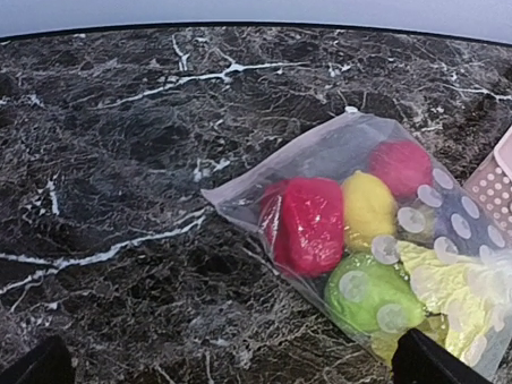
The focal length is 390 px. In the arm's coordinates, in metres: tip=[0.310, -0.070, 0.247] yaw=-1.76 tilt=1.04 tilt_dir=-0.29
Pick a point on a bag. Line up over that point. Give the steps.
Bag: at (369, 227)
Spot straight below the gripper: (186, 382)
Offset right in the picture ≈ 0.138 m
Offset up in the picture ≈ 0.114 m
Picture right, in the arm's axes = (cos(yaw), sin(yaw)) = (cos(-1.76), sin(-1.76)) = (-0.188, -0.982)
Picture up, in the arm's axes = (-sin(yaw), cos(yaw)) = (0.982, -0.188)
Move = offset right × picture right + offset up × picture up = 0.138 × (-0.188, -0.982) + 0.114 × (0.982, -0.188) = (0.086, -0.157) m
New position = tip + move = (0.310, -0.070) + (0.086, -0.157) = (0.396, -0.227) m
Length of the move = √(0.086² + (-0.157)²) = 0.179 m
Lined up before moving (within 0.02 m)? 0.179 ≥ 0.02, so no
